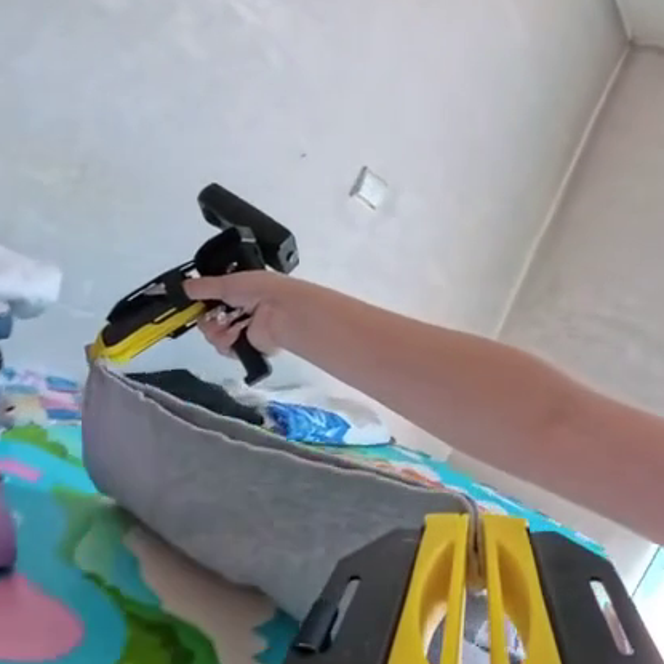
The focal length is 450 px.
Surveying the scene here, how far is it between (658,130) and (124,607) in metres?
2.593

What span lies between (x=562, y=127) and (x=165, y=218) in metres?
1.786

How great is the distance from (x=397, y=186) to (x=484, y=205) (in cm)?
49.0

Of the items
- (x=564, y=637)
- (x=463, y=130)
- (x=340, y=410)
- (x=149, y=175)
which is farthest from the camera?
(x=463, y=130)

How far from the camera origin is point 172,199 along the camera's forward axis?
109.2 cm

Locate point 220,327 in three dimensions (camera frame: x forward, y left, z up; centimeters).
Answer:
(45.9, 10.9, 0.9)

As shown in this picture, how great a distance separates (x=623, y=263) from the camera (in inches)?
71.21

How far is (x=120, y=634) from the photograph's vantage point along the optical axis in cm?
29.5

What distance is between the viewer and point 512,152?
5.918 feet

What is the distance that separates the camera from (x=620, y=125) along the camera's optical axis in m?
1.973

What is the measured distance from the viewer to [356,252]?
148.8 cm

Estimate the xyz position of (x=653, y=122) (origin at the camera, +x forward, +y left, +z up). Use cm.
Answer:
(185.1, -142.2, 119.9)

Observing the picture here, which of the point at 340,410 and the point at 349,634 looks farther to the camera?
the point at 340,410

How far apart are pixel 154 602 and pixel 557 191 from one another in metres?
2.336

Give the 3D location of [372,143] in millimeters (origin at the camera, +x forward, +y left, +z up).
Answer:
(1396, -88, 581)

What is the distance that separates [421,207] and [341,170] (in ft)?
1.222

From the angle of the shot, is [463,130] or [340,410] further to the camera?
[463,130]

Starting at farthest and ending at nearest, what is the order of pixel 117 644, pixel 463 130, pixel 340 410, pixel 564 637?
pixel 463 130, pixel 340 410, pixel 117 644, pixel 564 637

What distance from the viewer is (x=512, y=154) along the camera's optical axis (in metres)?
1.810

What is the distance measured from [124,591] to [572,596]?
0.409 metres

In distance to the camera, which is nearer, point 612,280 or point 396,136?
point 396,136

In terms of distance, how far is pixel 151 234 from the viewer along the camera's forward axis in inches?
42.67

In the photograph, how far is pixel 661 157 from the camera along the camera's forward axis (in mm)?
1787
